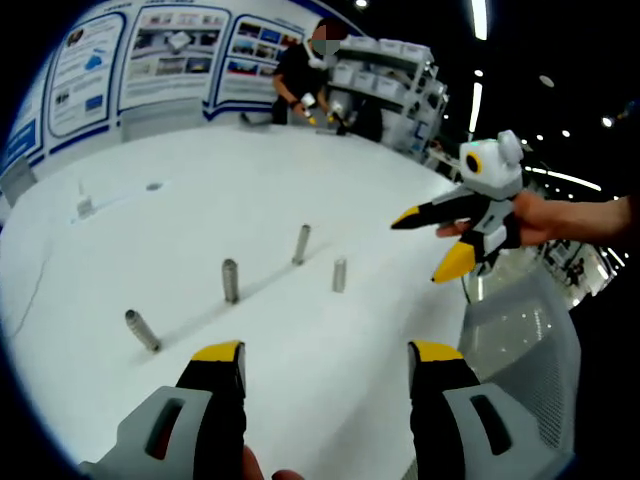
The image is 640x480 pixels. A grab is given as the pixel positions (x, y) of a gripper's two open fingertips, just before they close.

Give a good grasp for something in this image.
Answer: [[317, 263], [359, 272]]

